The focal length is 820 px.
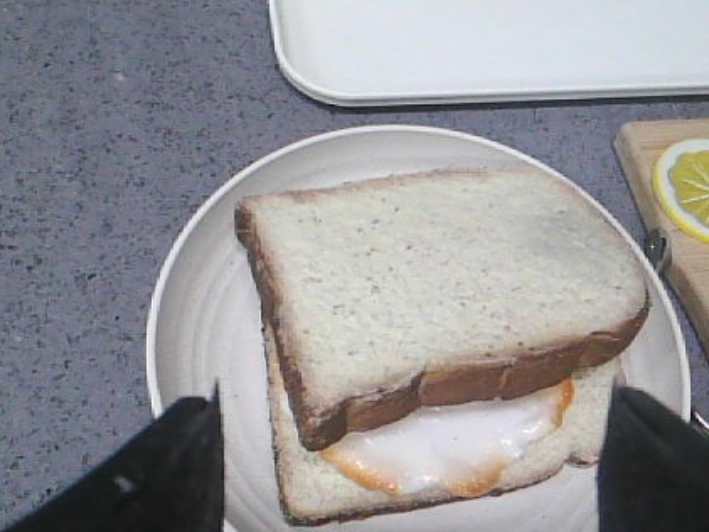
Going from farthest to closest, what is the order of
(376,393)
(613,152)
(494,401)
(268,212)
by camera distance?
(613,152) > (268,212) > (494,401) > (376,393)

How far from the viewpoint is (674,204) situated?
0.359 metres

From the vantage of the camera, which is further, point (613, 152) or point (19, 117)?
point (613, 152)

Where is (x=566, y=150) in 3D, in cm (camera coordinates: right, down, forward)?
(10.4, -5.6, 39.7)

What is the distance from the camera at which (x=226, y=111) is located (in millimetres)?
386

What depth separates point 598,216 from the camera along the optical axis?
13.15 inches

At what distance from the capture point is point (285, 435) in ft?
0.942

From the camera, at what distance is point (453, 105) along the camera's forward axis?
0.405 metres

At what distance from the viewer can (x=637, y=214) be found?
380mm

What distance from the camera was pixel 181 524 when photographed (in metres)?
0.096

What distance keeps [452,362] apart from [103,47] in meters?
0.239

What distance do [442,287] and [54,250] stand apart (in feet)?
0.514

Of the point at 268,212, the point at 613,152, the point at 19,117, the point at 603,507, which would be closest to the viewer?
the point at 603,507

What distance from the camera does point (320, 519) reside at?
27.7cm

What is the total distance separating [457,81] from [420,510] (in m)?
0.214

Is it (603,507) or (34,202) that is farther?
(34,202)

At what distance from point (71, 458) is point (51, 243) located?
0.090 m

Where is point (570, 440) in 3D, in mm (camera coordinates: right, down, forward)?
(78, 63, 297)

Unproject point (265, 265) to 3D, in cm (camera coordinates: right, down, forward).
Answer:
(-3.2, 0.0, 29.7)

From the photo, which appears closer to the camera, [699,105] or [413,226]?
[413,226]

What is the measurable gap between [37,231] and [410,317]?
0.160 meters

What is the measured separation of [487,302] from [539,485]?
73mm

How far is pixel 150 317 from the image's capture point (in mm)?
296
